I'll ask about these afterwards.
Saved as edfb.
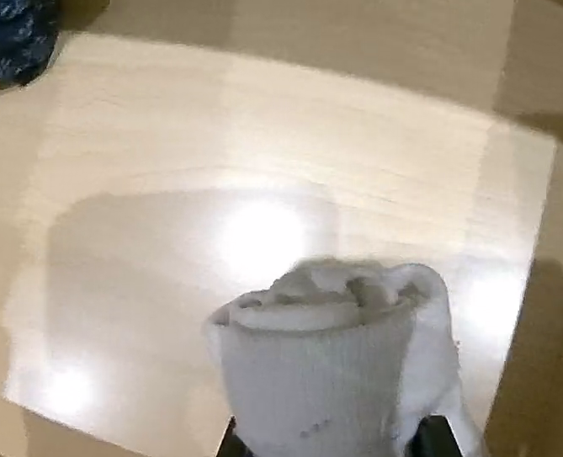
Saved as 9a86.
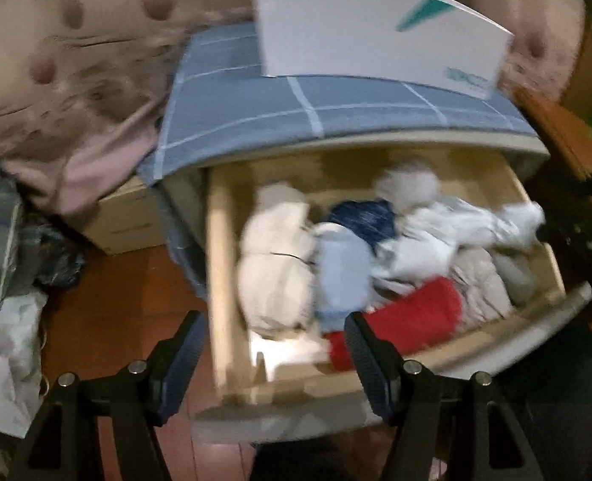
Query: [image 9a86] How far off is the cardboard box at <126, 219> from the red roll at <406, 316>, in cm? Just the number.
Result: 58.7
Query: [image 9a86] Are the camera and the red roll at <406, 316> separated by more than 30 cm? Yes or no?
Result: No.
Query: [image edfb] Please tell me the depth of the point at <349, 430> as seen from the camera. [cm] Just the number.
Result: 9.3
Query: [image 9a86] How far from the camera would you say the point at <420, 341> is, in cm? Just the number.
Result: 19.2
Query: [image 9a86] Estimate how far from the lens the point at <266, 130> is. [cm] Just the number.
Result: 19.6
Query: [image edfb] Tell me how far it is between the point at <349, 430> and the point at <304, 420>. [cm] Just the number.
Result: 0.9
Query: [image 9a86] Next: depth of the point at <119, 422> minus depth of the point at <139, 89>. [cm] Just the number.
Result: -36.1
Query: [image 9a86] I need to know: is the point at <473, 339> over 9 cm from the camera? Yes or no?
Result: Yes.
